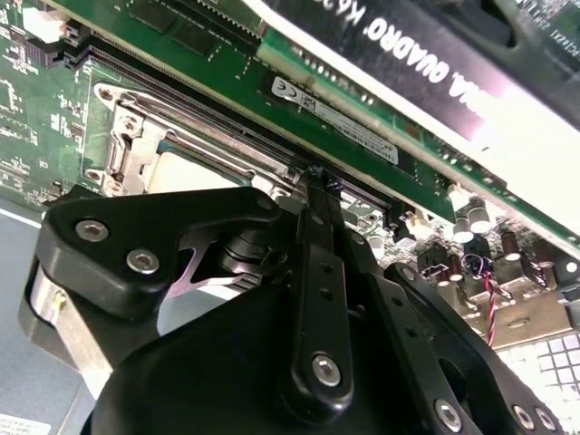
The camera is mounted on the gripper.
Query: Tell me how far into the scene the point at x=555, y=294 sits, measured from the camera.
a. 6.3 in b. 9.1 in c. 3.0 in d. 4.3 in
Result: a
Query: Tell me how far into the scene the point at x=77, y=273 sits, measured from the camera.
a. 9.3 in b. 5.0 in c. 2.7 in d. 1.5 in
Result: c
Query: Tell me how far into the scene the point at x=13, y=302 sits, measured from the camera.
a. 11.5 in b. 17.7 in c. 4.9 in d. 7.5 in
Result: d
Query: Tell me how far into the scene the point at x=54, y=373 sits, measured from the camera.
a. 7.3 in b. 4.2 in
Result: a
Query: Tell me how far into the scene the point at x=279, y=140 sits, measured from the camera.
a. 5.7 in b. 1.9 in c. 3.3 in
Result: a
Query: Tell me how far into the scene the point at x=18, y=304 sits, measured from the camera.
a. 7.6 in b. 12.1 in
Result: a
